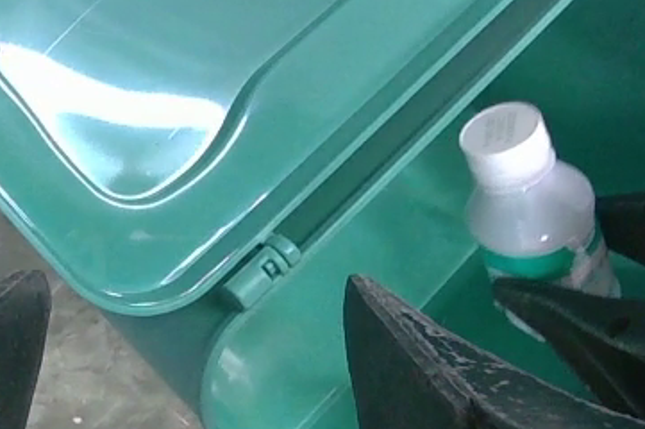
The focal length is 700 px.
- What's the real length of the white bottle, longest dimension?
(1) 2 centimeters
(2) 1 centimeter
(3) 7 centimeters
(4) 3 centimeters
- (3)
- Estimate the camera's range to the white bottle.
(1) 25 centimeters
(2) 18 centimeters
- (1)
